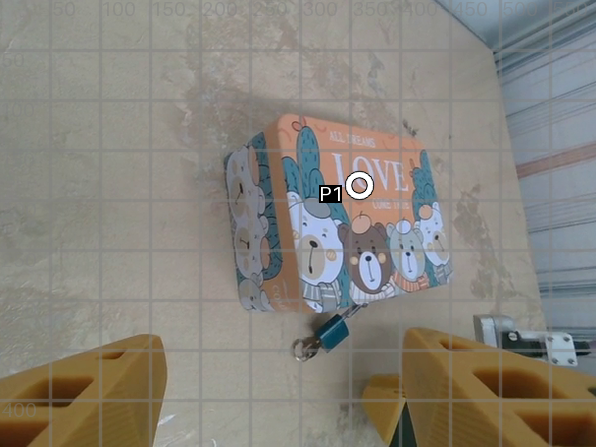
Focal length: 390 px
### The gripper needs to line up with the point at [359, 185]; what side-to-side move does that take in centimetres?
About 5.8 cm to the right, I think.

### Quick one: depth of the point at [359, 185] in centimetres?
Depth: 27.9 cm.

